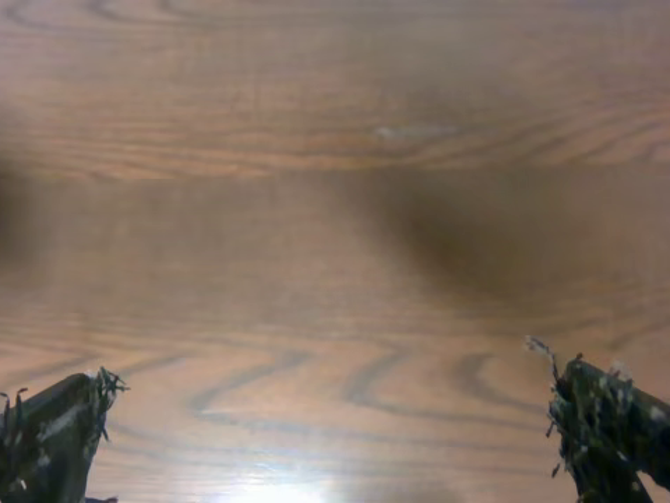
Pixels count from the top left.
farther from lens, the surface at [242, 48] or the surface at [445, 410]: surface at [242, 48]
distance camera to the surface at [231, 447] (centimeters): 37.9
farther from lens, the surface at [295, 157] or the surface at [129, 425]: surface at [295, 157]
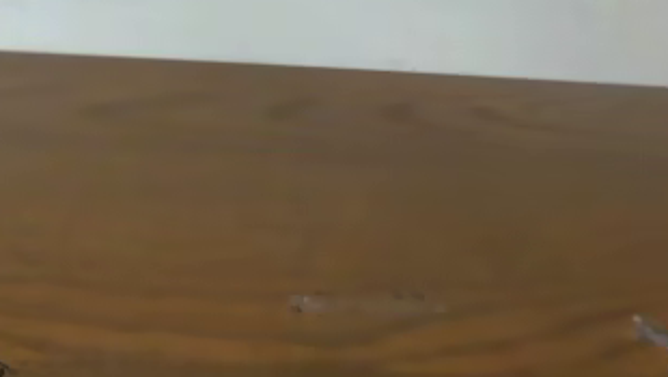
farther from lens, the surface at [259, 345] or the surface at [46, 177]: surface at [46, 177]
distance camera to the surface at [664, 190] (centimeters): 48.5
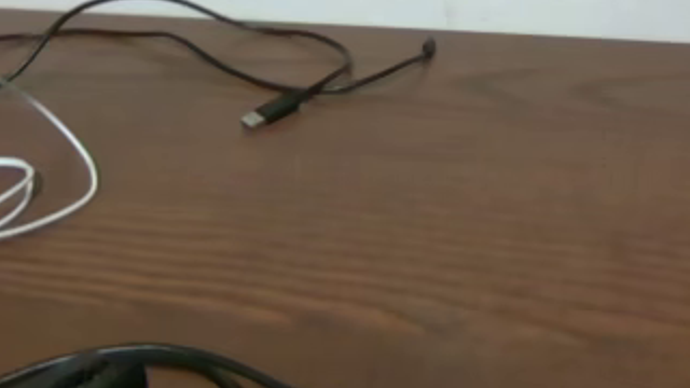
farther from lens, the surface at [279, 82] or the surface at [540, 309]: surface at [279, 82]
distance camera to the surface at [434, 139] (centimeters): 45.9
